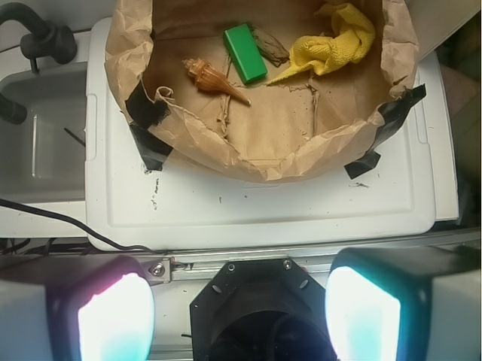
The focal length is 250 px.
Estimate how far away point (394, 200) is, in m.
0.280
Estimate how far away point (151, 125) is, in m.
0.180
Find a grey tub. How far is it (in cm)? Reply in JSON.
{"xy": [38, 144], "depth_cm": 38.2}
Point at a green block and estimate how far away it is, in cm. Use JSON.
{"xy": [245, 53], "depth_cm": 27.7}
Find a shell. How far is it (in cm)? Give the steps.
Pixel: (212, 79)
Edges: (209, 92), (223, 75)
Size in pixels = √((223 − 209)² + (92 − 75)²) = 22 px
True size ≈ 2.5 cm
Distance from the camera = focal length × true size / size in pixels = 250 × 2.5 / 22 = 28.4 cm
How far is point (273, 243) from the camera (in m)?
0.279
